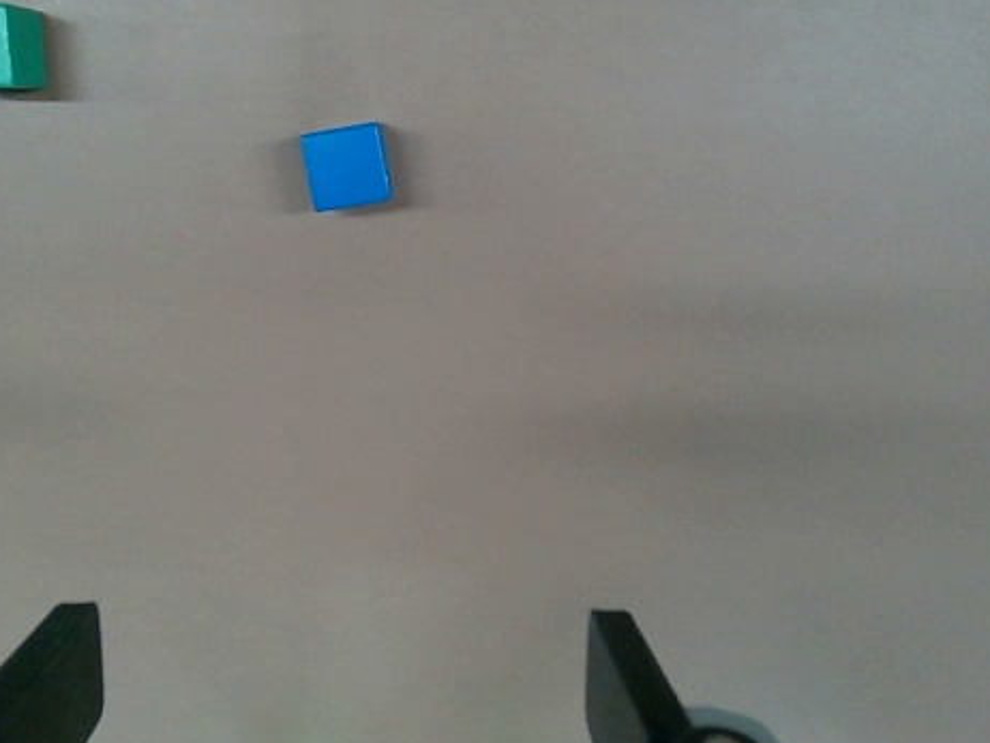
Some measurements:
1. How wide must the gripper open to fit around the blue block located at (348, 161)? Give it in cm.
roughly 5.1cm
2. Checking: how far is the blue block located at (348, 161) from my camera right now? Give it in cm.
roughly 52.0cm
